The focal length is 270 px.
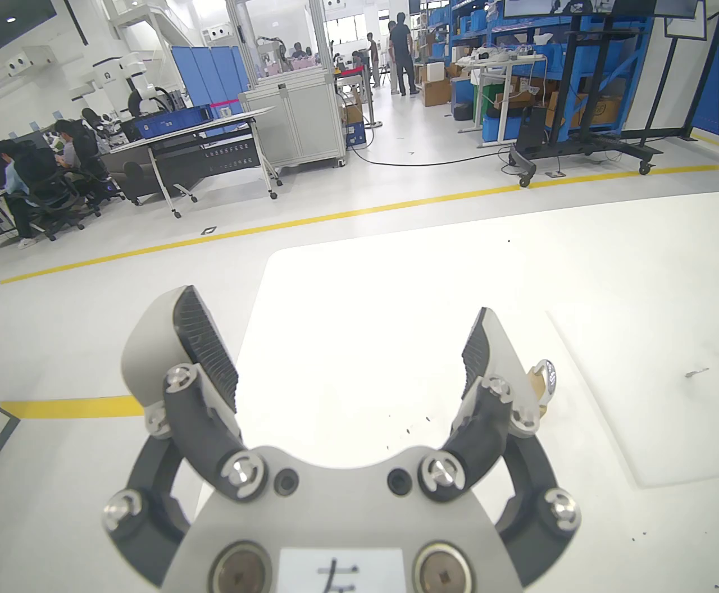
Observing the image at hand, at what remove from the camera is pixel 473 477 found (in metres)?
0.064

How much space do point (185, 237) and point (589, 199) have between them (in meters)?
3.150

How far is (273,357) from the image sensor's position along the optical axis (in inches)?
13.97

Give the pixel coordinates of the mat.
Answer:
(647, 403)

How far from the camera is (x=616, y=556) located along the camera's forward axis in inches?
6.69

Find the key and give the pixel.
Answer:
(696, 373)

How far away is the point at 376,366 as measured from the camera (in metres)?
0.320

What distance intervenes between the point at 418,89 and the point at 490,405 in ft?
22.976

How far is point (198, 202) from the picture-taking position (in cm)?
289.1

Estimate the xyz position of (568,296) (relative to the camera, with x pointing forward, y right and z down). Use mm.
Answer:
(340, 288, -1)

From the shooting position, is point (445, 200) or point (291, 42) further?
point (291, 42)

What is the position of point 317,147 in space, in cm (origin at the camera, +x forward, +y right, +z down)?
(291.9, -34.2, -165.1)

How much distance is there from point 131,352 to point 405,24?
7.055 meters

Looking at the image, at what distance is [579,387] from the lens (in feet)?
0.858

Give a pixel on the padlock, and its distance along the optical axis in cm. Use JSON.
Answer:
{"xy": [544, 384], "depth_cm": 23.6}

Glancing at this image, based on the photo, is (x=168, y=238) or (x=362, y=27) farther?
(x=362, y=27)

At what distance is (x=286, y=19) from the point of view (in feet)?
8.918

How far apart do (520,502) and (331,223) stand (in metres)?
2.136

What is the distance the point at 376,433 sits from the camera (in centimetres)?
26.8

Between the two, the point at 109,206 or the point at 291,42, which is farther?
the point at 109,206
